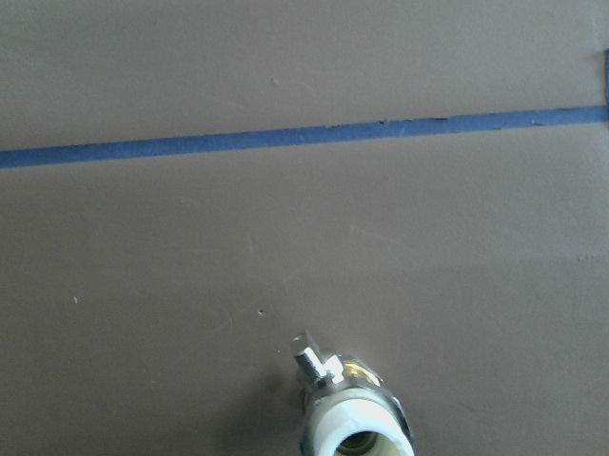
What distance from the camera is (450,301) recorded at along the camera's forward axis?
247 millimetres

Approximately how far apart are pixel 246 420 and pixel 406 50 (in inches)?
8.93

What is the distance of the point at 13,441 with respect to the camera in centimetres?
23.8

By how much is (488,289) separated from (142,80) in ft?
0.750

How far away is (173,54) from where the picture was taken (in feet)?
0.831

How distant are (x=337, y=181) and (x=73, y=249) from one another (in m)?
0.152

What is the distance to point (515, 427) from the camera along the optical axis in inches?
9.56

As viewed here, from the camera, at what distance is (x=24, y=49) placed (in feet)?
0.828

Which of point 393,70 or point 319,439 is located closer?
point 319,439

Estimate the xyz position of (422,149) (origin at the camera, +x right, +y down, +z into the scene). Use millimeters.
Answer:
(67, -46, 252)

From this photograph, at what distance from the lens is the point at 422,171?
9.90 inches

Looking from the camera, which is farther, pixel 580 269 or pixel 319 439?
pixel 580 269

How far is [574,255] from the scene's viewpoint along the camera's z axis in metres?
0.250

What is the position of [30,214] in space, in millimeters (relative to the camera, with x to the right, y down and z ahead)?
(-153, -9, 247)

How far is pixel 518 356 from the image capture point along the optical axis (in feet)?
0.806

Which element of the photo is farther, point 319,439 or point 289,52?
point 289,52

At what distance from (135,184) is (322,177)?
0.105 m

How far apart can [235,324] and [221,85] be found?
0.135m

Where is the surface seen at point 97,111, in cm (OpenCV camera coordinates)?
(-11.8, -6.8, 25.1)

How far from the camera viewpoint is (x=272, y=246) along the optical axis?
247mm

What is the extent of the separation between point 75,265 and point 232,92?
0.428 ft
